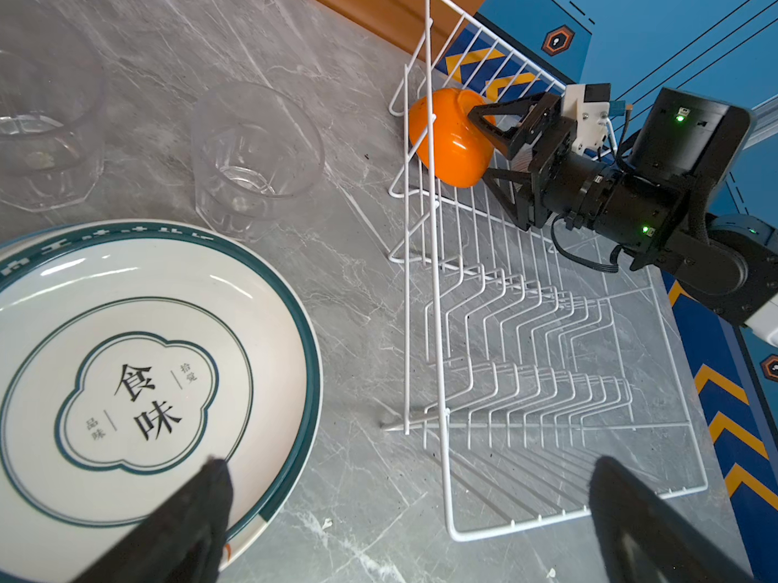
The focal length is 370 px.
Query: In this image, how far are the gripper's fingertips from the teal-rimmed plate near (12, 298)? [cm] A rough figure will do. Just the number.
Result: 23
